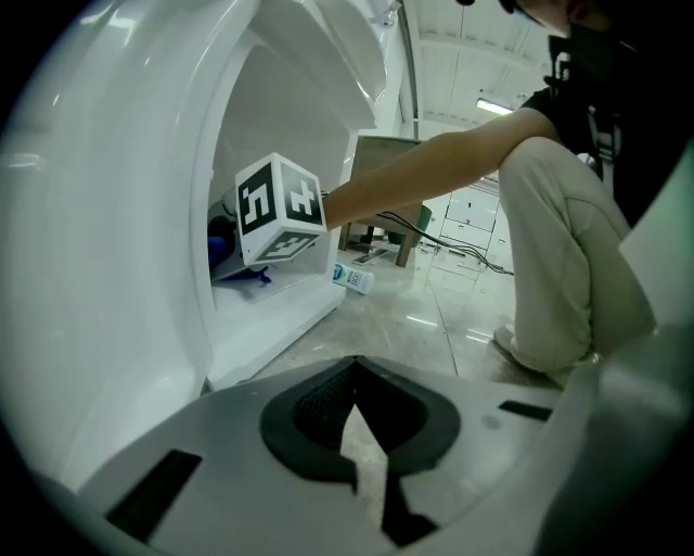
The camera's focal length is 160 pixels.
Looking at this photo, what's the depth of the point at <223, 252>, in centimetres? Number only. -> 19
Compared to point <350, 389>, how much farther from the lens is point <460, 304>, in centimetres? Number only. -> 44
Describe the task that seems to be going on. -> A crouching person seems to be reaching into a white compartment with a device that has a marker cube on it.
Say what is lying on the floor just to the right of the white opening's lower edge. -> It is a white package with blue and green printing.
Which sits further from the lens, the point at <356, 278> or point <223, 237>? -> point at <356, 278>
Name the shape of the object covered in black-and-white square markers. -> A cube.
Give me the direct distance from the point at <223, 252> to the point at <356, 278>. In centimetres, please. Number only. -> 34
